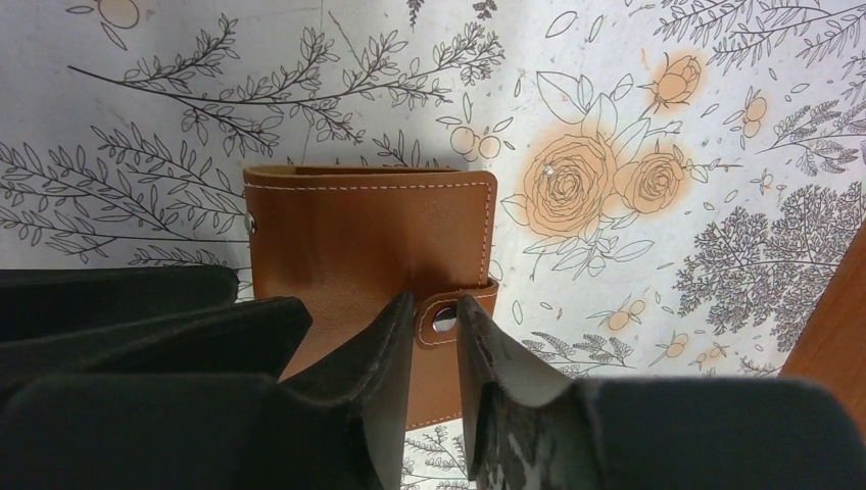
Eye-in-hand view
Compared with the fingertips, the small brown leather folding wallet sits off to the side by 22mm left.
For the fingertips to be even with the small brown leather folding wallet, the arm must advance 10mm.
